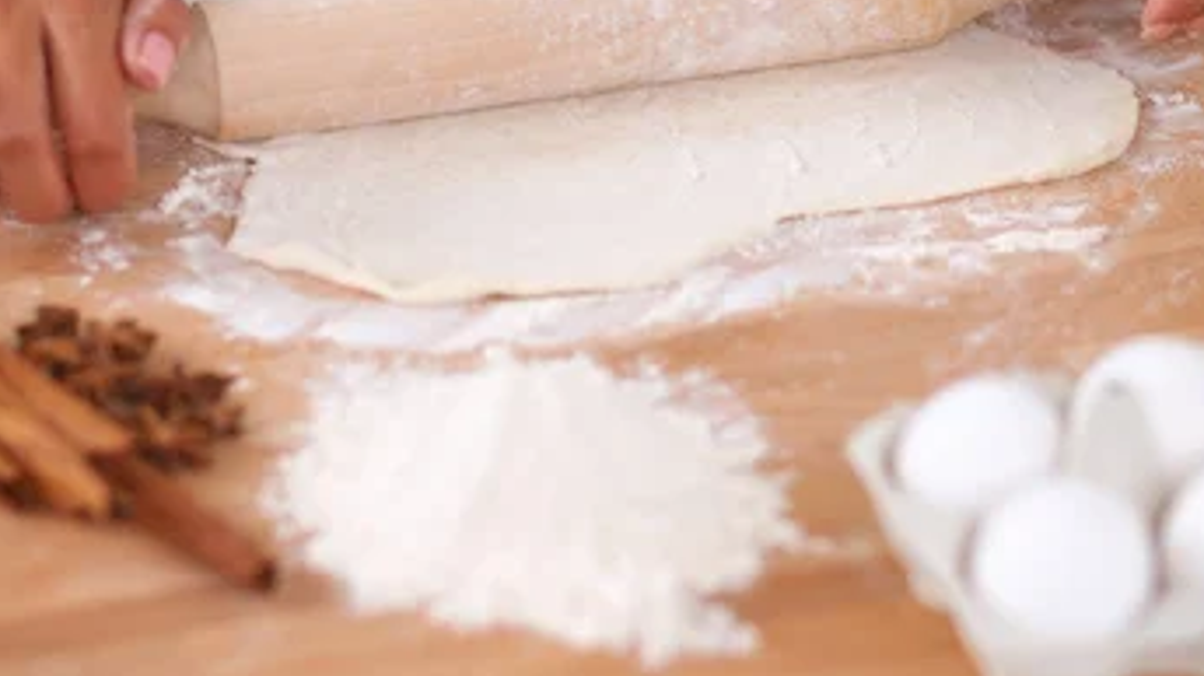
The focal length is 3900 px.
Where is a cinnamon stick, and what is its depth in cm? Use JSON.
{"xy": [190, 523], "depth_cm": 101.6}
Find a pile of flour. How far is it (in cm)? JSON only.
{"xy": [537, 502], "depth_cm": 100.9}
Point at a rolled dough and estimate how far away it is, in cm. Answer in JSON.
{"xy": [670, 169], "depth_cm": 122.6}
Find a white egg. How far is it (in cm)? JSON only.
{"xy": [1065, 562], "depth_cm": 91.7}
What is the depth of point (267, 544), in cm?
102.4
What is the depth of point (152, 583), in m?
1.009
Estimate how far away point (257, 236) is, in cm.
119.3
